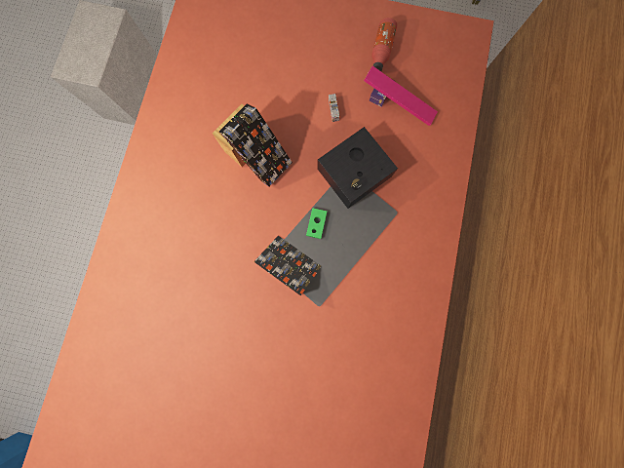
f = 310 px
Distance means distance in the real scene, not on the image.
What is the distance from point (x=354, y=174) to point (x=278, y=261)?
31.8 centimetres
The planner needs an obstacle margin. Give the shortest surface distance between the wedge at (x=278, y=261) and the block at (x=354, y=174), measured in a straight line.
18.2 centimetres
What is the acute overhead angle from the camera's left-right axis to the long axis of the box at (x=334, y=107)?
81 deg
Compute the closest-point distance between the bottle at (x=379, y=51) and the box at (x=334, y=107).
14.1 centimetres
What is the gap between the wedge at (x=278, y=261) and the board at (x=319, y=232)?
4.6 centimetres
